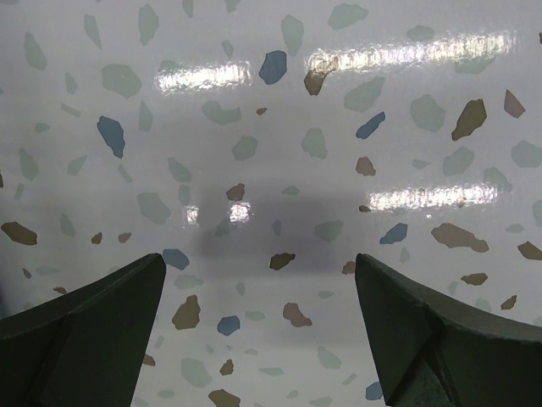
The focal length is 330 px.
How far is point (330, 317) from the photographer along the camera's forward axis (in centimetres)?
19.0

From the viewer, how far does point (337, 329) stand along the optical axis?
7.56 inches

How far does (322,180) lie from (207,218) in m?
0.065

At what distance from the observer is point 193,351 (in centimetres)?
20.4

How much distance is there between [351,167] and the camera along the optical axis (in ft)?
0.541

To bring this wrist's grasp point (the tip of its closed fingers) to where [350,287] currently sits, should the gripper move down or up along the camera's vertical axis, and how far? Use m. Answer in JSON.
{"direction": "down", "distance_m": 0.021}

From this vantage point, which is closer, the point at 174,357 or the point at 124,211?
the point at 124,211

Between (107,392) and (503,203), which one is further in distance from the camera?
(503,203)

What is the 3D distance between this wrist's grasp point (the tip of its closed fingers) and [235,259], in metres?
0.039

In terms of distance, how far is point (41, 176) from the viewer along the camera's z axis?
0.178 meters

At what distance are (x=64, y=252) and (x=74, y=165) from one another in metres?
0.053

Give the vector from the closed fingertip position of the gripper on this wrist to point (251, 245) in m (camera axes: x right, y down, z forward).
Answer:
(-0.006, -0.003, 0.033)

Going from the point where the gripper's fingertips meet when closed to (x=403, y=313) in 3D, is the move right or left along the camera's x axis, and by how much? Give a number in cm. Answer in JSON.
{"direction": "right", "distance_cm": 4.5}

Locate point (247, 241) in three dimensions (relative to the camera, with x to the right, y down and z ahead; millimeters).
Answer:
(-16, 19, 180)

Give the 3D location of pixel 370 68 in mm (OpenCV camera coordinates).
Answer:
(43, -64, 151)

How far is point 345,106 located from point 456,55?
53 millimetres

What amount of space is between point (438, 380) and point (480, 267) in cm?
12.3

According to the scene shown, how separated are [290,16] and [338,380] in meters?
0.203

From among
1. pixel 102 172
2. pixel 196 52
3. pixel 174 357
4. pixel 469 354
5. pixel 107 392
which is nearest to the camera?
pixel 469 354

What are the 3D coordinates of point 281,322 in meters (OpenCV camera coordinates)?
(0.003, 0.068, 0.193)

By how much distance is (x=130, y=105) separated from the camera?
16.4cm

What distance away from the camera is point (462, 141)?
157 millimetres

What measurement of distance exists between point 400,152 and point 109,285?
13.7 centimetres

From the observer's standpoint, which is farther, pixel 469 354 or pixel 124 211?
pixel 124 211

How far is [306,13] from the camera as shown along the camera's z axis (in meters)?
0.147

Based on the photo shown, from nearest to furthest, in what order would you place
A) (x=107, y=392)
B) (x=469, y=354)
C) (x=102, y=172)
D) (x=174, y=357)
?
(x=469, y=354), (x=107, y=392), (x=102, y=172), (x=174, y=357)

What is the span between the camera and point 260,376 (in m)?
0.206
